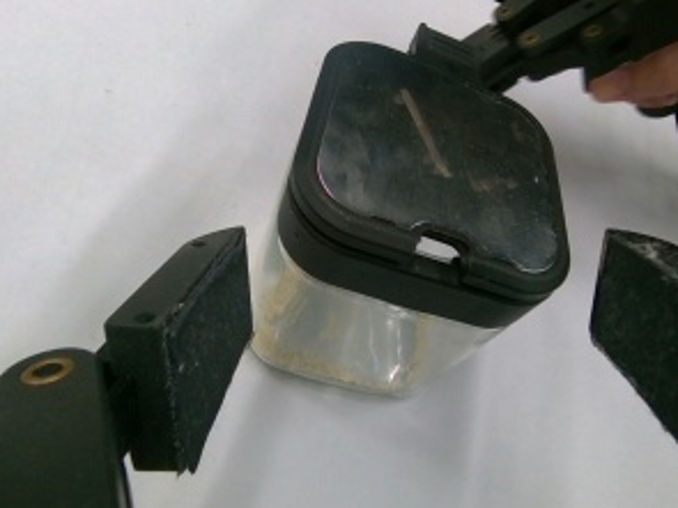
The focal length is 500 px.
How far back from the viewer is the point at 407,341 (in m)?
0.149

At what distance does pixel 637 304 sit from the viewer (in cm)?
8.6

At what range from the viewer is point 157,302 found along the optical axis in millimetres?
75

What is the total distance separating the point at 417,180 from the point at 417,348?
5.4 centimetres

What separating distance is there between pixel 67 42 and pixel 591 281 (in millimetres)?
274

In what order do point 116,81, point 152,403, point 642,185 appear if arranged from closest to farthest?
1. point 152,403
2. point 116,81
3. point 642,185

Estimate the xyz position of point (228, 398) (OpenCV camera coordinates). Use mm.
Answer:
(-36, 48, 169)

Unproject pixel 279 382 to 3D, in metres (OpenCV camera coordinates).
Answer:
(-0.021, 0.045, 0.177)

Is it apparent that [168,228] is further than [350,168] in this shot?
Yes

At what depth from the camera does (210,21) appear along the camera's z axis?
26.6 cm

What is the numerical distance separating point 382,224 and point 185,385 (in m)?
0.059

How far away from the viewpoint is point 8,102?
205mm

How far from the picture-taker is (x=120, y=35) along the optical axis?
0.242 m

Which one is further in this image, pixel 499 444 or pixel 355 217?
pixel 499 444

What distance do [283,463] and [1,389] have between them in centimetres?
11.3

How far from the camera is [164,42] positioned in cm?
24.8

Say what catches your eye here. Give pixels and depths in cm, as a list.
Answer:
- black lid (426, 168): 12.9 cm

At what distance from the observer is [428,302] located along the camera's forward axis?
12.9 centimetres
